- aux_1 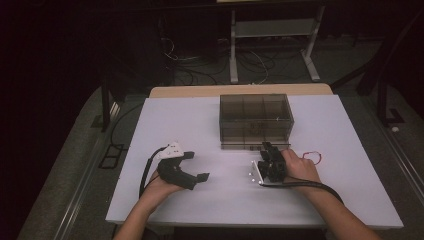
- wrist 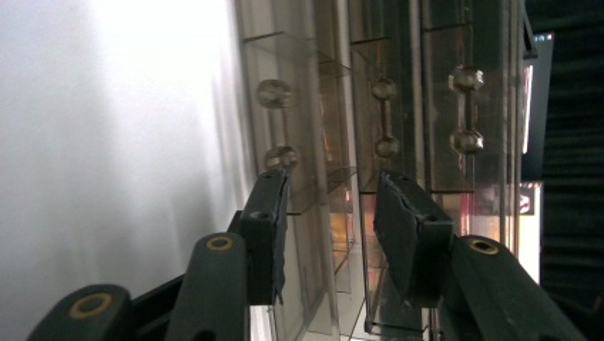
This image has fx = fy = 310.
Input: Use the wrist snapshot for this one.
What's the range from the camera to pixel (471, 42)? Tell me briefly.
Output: The range from the camera to pixel (471, 42) is 4.9 in.
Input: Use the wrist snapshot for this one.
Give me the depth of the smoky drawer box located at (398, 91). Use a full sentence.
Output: Judging by eye, the smoky drawer box located at (398, 91) is 5.4 in from the camera.
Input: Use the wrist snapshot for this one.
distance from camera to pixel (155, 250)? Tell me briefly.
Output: Looking through the camera, pixel (155, 250) is about 3.4 in away.
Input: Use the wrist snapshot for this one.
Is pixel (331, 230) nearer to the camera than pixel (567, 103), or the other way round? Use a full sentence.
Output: In the comparison between pixel (567, 103) and pixel (331, 230), the closer to the camera is pixel (331, 230).
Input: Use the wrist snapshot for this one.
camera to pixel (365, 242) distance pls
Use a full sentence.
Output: From where the picture was taken, pixel (365, 242) is about 6.0 in away.
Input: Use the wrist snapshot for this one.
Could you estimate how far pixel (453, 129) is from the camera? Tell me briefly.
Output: The distance between the lens and pixel (453, 129) is 5.2 in.
